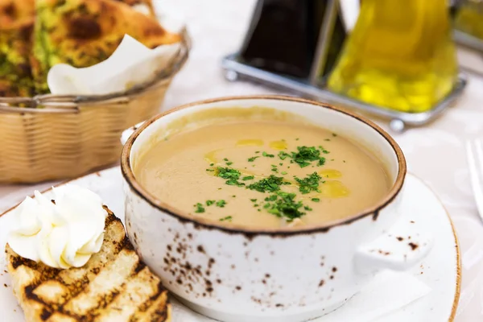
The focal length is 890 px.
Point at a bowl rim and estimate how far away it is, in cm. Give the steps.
Position in the image: (253, 230)
Endpoints: (121, 170), (403, 177)
Apparent span = √((403 − 121)² + (177 − 170)²) = 282 px
True span ≈ 11.8 cm
Depth = focal length × true span ÷ apparent span = 890 × 11.8 ÷ 282 = 37.2 cm
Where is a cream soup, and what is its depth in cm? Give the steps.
Position in the image: (262, 174)
Endpoints: (134, 169), (388, 179)
Apparent span = √((388 − 134)² + (179 − 169)²) = 254 px
True span ≈ 12.1 cm
Depth = focal length × true span ÷ apparent span = 890 × 12.1 ÷ 254 = 42.4 cm
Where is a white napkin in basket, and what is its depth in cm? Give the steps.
Position in the image: (113, 70)
Endpoints: (50, 88), (179, 49)
Apparent span = √((179 − 50)² + (88 − 49)²) = 135 px
True span ≈ 7.8 cm
Depth = focal length × true span ÷ apparent span = 890 × 7.8 ÷ 135 = 51.4 cm
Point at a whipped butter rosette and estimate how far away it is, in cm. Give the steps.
Position in the image: (59, 227)
Endpoints: (8, 242), (107, 213)
Apparent span = √((107 − 8)² + (242 − 213)²) = 103 px
True span ≈ 4.7 cm
Depth = focal length × true span ÷ apparent span = 890 × 4.7 ÷ 103 = 40.6 cm
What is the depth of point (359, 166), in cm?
43.7
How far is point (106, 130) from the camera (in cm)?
52.4
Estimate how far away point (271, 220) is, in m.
0.385
